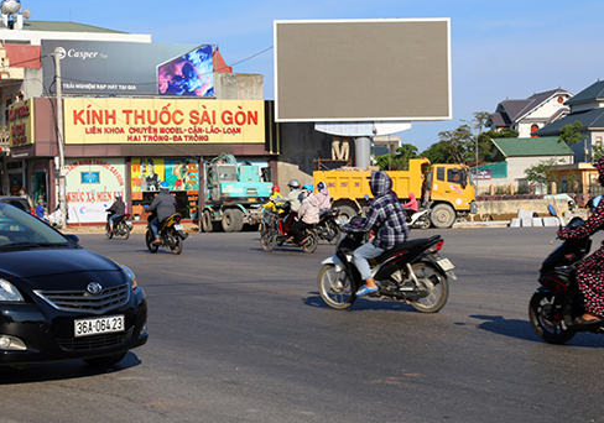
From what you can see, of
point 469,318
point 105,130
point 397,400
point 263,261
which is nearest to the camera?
point 397,400

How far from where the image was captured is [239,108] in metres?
41.7

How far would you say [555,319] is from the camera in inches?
312

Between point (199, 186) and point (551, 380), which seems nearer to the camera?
point (551, 380)

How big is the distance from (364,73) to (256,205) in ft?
39.8

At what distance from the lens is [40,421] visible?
5219 millimetres

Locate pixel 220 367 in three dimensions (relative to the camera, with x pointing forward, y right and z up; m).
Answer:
(6.92, -0.67, -1.30)

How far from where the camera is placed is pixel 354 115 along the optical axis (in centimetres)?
4163

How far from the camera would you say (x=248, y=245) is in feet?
76.2

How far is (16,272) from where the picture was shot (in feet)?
19.7

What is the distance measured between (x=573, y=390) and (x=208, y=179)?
2848cm

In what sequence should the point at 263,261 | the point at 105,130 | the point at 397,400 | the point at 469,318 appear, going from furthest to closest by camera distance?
the point at 105,130
the point at 263,261
the point at 469,318
the point at 397,400

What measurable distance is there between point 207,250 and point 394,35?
23.5 m

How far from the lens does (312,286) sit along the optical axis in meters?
13.2

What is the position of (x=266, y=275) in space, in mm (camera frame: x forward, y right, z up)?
(14963, -636, -1146)

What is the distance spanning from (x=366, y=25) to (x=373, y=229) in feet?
108

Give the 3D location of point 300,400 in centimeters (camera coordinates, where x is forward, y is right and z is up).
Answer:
(582, -1, -132)

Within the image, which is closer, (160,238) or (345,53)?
(160,238)

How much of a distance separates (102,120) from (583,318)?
115 ft

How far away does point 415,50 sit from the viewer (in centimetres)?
4180

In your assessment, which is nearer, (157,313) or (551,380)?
(551,380)

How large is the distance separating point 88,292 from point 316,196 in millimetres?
14362

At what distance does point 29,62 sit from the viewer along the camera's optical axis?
4726 cm
